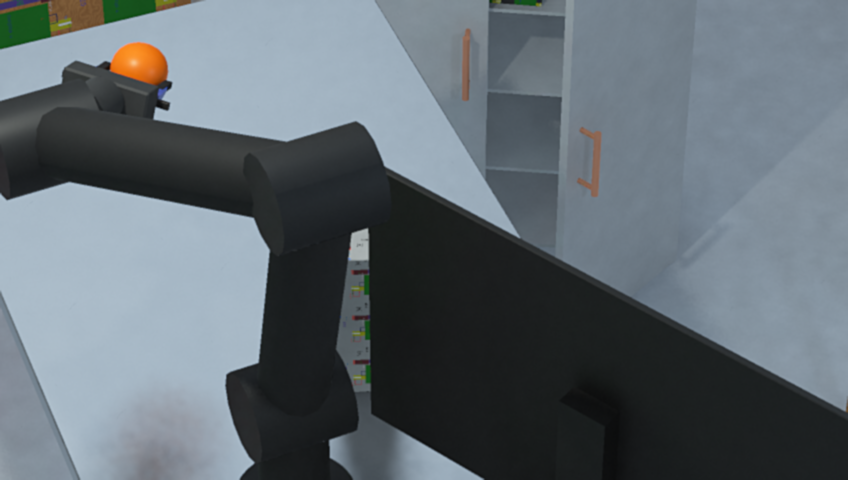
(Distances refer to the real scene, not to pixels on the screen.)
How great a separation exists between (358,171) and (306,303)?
0.184 metres

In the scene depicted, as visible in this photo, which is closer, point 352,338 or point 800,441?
point 800,441

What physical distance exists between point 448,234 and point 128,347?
1.886ft

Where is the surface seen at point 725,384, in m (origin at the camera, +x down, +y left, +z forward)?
(0.133, -0.278, 2.828)

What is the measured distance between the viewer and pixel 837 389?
455.7cm

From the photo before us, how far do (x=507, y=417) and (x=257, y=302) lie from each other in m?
0.483

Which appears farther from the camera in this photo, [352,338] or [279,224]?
[352,338]

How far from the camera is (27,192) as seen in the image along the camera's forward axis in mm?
3082

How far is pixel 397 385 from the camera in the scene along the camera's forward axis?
10.419 feet

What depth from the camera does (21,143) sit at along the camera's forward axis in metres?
3.043

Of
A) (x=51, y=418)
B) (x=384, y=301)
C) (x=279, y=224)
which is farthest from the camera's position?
(x=51, y=418)

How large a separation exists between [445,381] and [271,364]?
20.5 centimetres

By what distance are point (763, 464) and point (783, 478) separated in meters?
0.023

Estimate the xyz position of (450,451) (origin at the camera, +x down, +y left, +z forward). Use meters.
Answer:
(0.219, -0.027, 3.180)

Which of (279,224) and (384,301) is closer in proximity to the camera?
(279,224)

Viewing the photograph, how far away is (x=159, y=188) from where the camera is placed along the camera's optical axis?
292.4 centimetres

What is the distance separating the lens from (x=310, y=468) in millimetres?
3132

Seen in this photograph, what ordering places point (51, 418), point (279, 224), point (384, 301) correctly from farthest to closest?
1. point (51, 418)
2. point (384, 301)
3. point (279, 224)

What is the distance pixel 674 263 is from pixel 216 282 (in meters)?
1.414

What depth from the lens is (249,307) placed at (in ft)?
11.346

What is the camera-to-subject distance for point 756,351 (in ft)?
15.142

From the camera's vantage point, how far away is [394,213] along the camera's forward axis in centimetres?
301.3

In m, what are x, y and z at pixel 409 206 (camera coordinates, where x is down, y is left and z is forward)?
(-0.033, 0.014, 2.991)
